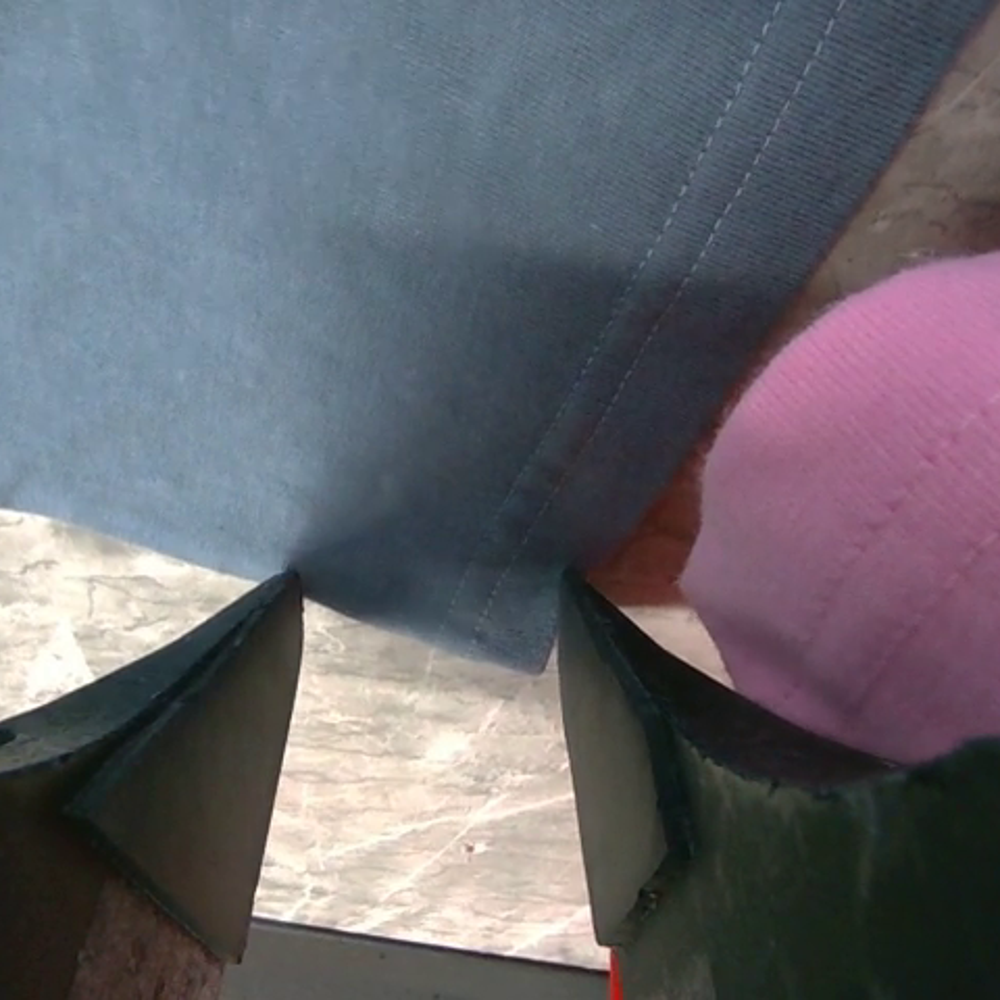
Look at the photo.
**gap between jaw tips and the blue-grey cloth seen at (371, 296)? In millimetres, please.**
57

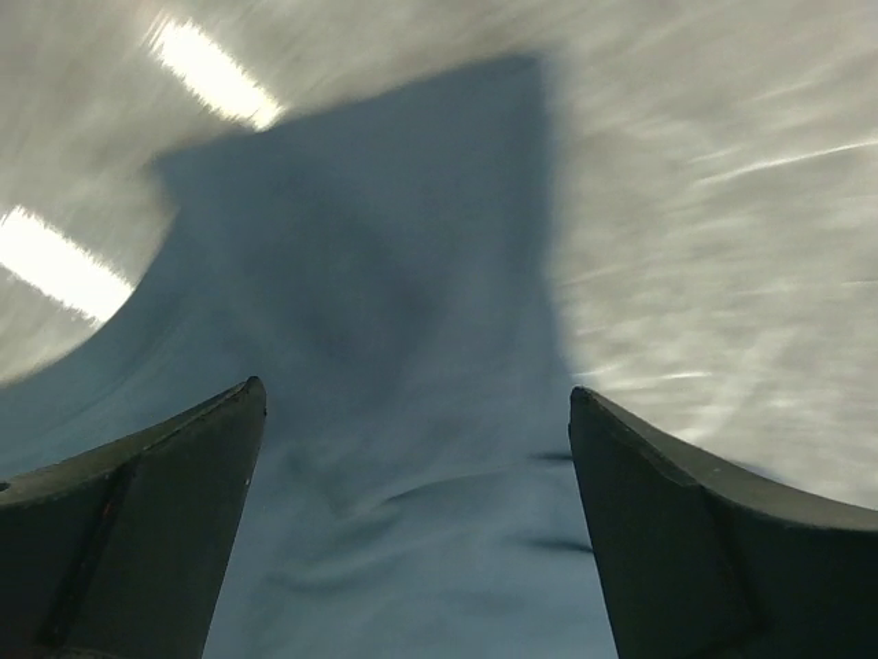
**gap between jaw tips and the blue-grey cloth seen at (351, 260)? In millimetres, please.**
142

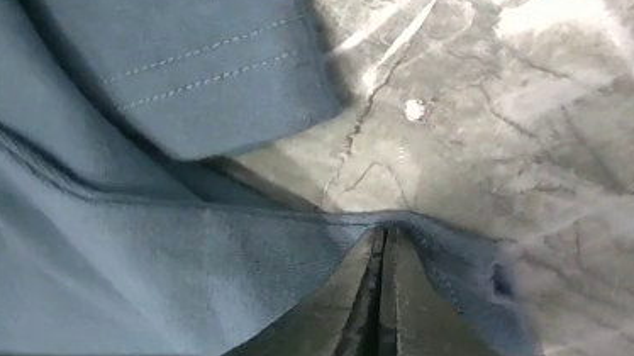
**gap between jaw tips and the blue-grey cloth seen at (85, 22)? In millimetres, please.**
77

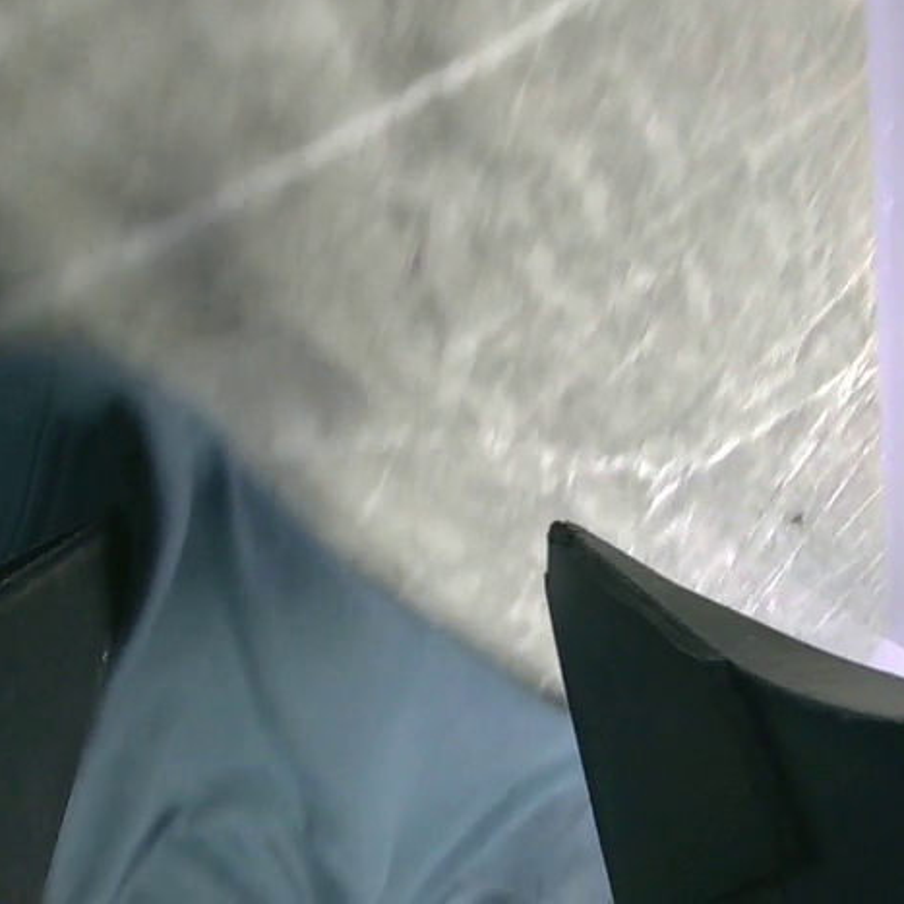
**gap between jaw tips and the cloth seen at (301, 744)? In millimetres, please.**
115

